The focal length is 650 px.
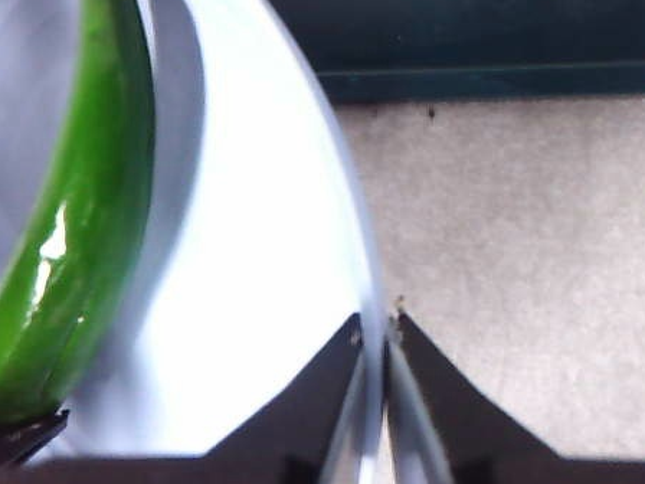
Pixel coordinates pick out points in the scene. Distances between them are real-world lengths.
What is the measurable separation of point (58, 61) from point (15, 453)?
106mm

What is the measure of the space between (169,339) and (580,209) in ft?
0.462

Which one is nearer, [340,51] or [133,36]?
[133,36]

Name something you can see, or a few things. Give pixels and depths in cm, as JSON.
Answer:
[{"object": "whole pepper", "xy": [69, 209], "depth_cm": 16.0}]

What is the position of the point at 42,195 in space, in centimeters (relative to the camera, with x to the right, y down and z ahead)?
(-6.8, -1.2, 16.6)

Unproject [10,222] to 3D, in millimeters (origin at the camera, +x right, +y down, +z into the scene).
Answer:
(-91, -6, 201)

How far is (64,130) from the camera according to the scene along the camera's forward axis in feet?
0.522

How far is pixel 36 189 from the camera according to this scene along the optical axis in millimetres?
195

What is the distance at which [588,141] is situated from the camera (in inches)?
8.48

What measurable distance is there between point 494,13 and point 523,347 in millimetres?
121

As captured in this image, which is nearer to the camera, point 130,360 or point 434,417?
point 434,417

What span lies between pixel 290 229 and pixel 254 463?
3.55 inches

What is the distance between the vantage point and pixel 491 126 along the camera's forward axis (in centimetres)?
23.2

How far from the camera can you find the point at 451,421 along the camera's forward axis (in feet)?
0.289

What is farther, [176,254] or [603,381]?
[603,381]

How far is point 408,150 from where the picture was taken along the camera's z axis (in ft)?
0.818

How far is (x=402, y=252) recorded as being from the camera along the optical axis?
0.836 feet

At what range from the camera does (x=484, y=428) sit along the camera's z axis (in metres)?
0.086
